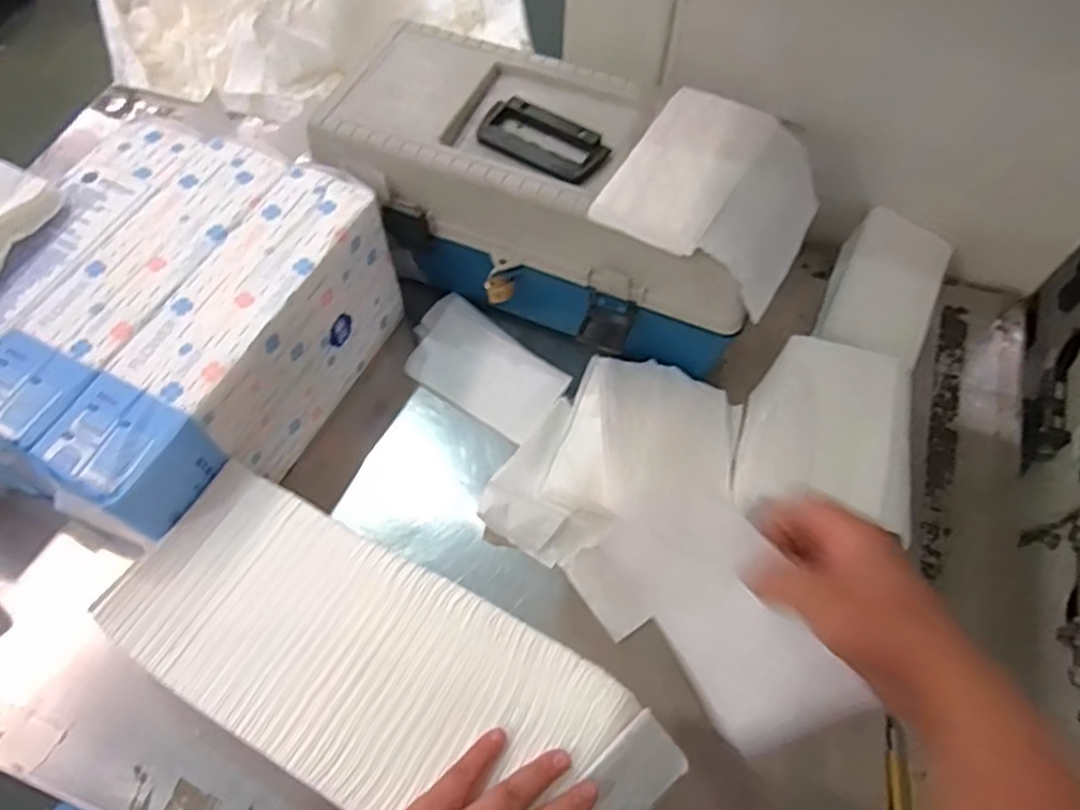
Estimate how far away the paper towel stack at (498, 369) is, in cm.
67.1
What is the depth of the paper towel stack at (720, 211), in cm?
54.0
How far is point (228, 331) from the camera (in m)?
0.545
